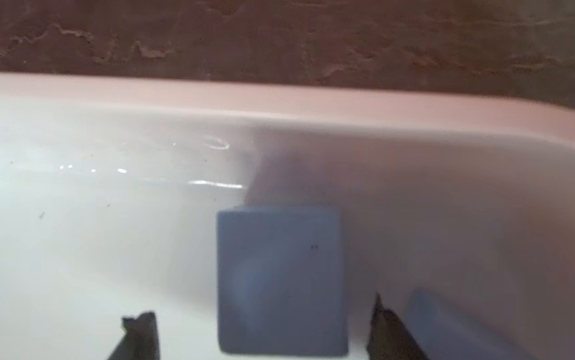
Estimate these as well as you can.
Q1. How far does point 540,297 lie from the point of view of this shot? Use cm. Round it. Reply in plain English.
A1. Roughly 13 cm.

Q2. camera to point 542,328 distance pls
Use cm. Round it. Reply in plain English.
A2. 13 cm from the camera.

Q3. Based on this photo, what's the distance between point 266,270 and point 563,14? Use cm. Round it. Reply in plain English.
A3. roughly 11 cm

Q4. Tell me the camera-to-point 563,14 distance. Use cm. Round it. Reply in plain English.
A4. Around 13 cm.

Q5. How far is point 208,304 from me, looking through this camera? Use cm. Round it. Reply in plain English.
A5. Roughly 14 cm.

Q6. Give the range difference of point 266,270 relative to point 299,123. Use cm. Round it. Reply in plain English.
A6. It's 3 cm deeper.

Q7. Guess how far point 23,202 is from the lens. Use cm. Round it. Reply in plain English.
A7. That's 15 cm.

